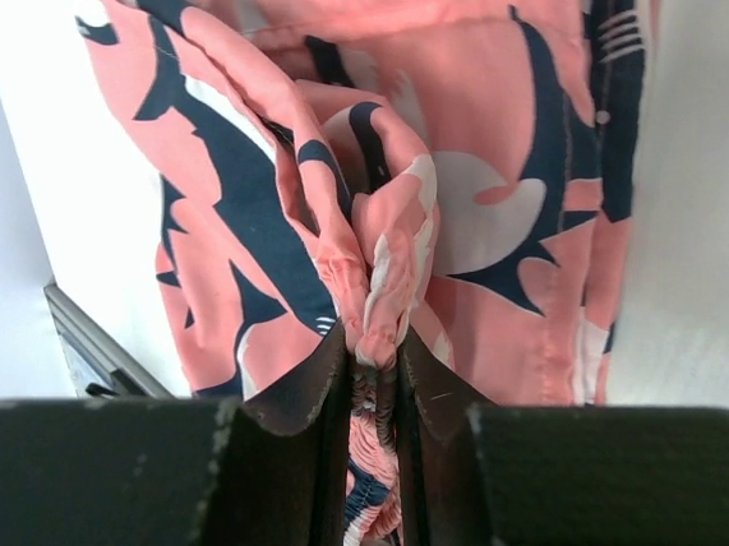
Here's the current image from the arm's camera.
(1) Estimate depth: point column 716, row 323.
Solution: The distance from the camera to point column 716, row 323 is 14.0 centimeters.
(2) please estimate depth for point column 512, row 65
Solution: The z-distance from the camera to point column 512, row 65 is 15.3 centimeters.
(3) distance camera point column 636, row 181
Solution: The camera is separated from point column 636, row 181 by 13.8 centimeters.
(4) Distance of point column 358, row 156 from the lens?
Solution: The z-distance from the camera to point column 358, row 156 is 16.3 centimeters.
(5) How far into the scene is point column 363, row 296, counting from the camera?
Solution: Point column 363, row 296 appears at a camera distance of 13.6 centimeters.
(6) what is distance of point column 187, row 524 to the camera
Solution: From the lens, point column 187, row 524 is about 3.2 centimeters away.
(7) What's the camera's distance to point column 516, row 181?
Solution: The distance between the lens and point column 516, row 181 is 16.7 centimeters.
